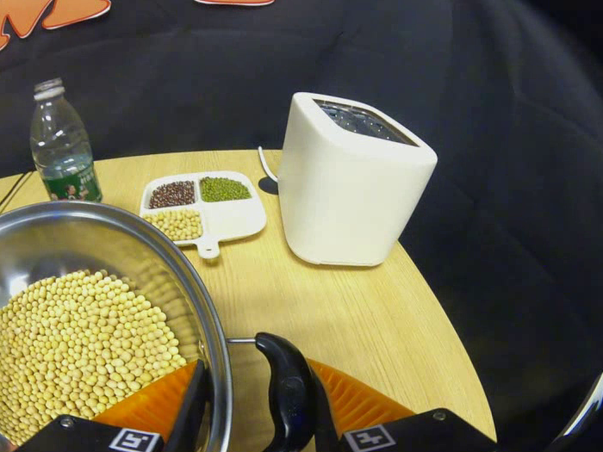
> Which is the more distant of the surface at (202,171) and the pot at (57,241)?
surface at (202,171)
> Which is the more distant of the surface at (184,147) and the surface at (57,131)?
surface at (184,147)
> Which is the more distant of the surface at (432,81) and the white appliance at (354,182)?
surface at (432,81)
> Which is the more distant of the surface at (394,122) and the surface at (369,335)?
surface at (394,122)
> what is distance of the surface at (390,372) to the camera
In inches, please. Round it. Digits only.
8
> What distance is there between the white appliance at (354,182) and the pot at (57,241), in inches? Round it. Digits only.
10
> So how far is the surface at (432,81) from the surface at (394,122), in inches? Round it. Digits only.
15
